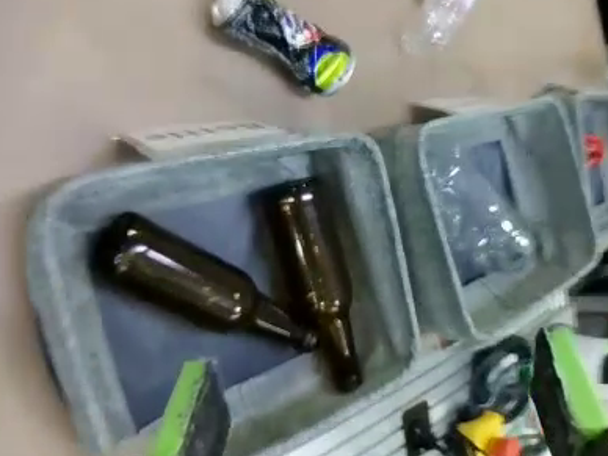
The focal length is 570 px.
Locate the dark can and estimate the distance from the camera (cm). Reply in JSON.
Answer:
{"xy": [282, 35], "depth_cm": 46.2}

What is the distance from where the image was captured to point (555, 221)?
0.710 metres

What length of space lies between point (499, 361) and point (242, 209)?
0.617 m

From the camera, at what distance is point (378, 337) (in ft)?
1.692

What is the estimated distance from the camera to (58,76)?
1.274 feet

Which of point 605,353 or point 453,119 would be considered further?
point 605,353

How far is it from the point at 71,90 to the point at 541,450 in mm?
998

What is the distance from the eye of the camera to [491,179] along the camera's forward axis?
702 millimetres

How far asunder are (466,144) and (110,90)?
1.402 ft

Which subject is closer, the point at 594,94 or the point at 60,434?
the point at 60,434

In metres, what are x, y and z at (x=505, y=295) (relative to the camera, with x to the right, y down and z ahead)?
(0.231, 0.079, 0.624)

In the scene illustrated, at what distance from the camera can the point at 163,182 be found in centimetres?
43.2

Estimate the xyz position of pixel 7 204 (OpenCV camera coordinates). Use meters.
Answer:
(-0.211, -0.015, 0.366)

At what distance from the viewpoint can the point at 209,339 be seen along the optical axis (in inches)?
17.98

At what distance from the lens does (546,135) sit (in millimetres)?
688

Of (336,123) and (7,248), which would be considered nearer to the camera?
(7,248)

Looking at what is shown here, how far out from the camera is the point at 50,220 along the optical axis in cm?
31.7

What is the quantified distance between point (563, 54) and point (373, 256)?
2.013ft
